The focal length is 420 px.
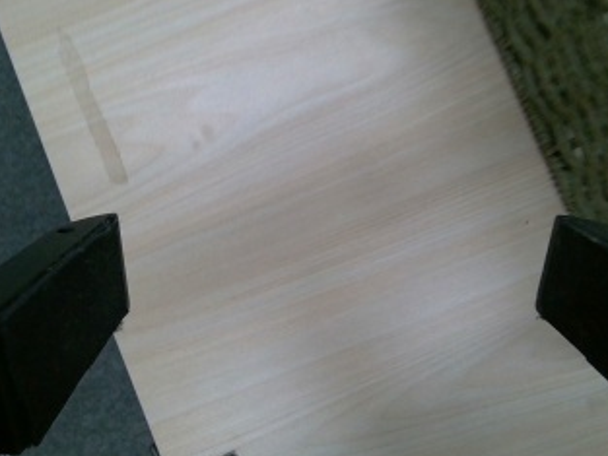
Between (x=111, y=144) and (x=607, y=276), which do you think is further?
(x=111, y=144)

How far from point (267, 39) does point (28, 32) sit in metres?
0.128

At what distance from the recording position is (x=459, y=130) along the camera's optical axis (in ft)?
0.693

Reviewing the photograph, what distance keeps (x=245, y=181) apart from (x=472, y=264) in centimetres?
12.1

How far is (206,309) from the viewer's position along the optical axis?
0.215 meters

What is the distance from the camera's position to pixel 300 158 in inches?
8.45

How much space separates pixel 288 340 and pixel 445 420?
87mm

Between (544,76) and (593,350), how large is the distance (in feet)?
0.488

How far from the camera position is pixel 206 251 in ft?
0.707

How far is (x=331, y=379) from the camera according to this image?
21.1cm

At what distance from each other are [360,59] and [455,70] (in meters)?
0.048

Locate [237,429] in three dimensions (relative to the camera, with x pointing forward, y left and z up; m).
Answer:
(0.213, 0.034, -0.102)

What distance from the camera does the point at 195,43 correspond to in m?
0.219

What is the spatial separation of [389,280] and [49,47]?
0.216 m

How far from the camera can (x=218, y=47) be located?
21.8 cm

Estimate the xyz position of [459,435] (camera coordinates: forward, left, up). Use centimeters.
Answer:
(20.8, -7.7, -10.3)

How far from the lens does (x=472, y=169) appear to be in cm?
21.1

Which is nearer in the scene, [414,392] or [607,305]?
[607,305]

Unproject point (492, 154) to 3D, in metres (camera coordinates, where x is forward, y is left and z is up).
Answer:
(0.210, -0.094, 0.037)

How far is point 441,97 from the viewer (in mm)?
212
